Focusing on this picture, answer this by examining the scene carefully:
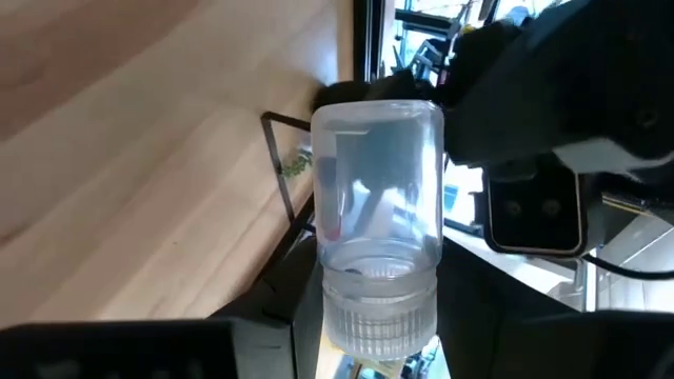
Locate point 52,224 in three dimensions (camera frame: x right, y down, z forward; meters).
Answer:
(-0.165, 0.020, 0.191)

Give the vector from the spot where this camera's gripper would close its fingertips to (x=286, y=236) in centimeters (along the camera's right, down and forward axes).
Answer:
(-9.5, 5.0, 39.7)

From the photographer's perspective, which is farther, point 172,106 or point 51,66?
point 172,106

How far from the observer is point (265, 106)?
0.352 metres

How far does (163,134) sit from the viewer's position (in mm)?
242

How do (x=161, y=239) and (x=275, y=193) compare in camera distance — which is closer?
(x=161, y=239)

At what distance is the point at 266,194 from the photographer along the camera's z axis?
0.416m

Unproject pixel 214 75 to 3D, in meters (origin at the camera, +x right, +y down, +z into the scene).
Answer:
(-0.103, -0.091, 0.270)

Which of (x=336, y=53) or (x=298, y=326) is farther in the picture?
(x=336, y=53)

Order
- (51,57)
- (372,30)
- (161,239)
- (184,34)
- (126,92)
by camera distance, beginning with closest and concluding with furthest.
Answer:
(51,57)
(126,92)
(184,34)
(161,239)
(372,30)

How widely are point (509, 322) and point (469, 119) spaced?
85 millimetres

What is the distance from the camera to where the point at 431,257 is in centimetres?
9.1

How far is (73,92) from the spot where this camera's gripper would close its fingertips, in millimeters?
183

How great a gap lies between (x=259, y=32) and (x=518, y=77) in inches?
10.05

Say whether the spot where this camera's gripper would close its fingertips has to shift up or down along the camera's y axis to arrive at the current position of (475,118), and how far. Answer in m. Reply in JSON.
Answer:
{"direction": "up", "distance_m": 0.045}

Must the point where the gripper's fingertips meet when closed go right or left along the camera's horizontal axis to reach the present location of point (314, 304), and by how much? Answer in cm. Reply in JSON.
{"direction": "left", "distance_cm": 1.8}

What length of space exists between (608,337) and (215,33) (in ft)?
0.941

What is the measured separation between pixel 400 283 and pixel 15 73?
7.59 inches

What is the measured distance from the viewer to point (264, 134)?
36.7 centimetres

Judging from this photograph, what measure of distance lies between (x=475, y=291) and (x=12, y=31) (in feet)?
0.688

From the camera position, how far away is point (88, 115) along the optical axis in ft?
0.622

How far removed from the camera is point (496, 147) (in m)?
0.124

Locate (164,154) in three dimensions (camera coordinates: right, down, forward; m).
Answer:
(-0.132, -0.026, 0.249)

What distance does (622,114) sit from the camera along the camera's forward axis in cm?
10.3

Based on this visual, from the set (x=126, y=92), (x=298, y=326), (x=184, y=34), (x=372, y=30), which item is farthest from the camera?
(x=372, y=30)

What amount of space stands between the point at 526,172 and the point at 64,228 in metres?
0.251

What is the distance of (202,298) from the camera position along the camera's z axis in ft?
1.186
